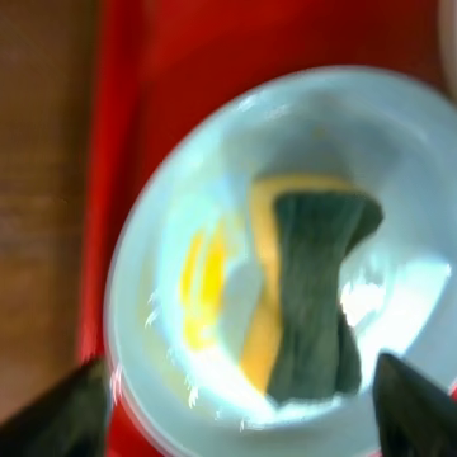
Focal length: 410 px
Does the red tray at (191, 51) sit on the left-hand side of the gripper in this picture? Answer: yes
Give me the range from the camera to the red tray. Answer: Judging by eye, the red tray is 15.6 centimeters from the camera.
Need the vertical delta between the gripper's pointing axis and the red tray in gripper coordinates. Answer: Seen from the wrist camera, the red tray sits off the gripper axis vertically, at 6.4 centimeters up.
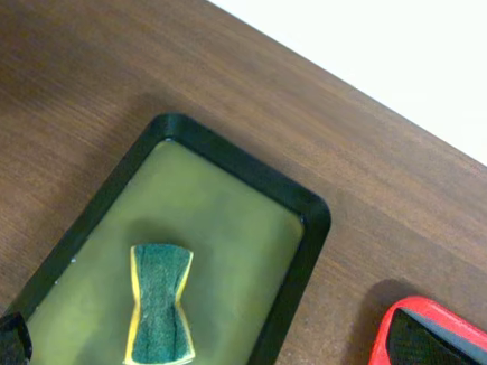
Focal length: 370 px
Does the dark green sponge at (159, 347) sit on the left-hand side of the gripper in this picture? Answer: yes
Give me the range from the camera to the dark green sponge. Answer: Judging by eye, the dark green sponge is 27.3 centimeters from the camera.
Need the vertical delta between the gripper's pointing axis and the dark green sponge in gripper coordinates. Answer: Seen from the wrist camera, the dark green sponge sits off the gripper axis vertically, at 14.6 centimeters down.
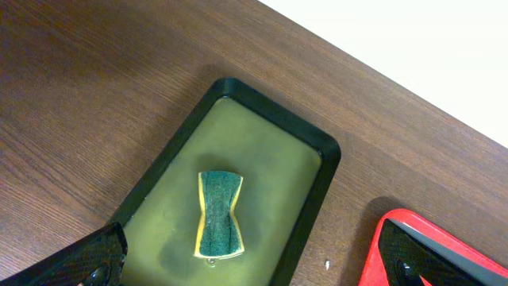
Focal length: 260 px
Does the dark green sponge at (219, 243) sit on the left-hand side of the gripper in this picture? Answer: yes
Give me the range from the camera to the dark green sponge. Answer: Judging by eye, the dark green sponge is 27.3 centimeters from the camera.
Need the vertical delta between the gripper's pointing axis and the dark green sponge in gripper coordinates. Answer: Seen from the wrist camera, the dark green sponge sits off the gripper axis vertically, at 14.3 centimeters down.
